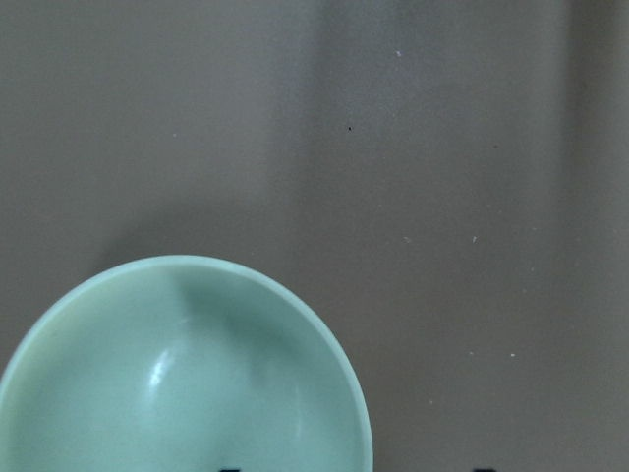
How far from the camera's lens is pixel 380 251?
0.676 ft

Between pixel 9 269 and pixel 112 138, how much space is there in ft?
0.254

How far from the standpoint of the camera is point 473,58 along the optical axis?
0.210 metres

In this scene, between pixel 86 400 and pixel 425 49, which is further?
pixel 425 49

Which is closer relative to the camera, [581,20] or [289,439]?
[289,439]

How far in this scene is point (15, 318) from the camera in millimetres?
208

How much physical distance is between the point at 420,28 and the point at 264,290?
143 millimetres

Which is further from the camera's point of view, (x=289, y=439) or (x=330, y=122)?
(x=330, y=122)

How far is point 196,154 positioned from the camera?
0.211 m

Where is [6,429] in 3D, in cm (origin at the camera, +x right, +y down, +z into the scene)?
(-10.6, 6.7, 15.5)

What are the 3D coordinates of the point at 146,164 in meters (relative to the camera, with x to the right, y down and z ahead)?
(-0.079, -0.033, 0.212)

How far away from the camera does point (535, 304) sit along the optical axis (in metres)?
0.202

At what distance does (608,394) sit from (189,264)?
0.188 meters

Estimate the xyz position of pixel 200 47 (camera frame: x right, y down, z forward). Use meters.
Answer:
(-0.054, -0.088, 0.215)

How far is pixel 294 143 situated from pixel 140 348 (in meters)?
0.112

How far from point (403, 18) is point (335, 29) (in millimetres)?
32

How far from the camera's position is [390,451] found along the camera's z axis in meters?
0.200

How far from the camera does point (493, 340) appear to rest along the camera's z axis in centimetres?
20.2

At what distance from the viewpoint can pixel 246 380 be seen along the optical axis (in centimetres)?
19.5

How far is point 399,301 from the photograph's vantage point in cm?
20.4

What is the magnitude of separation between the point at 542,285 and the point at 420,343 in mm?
60
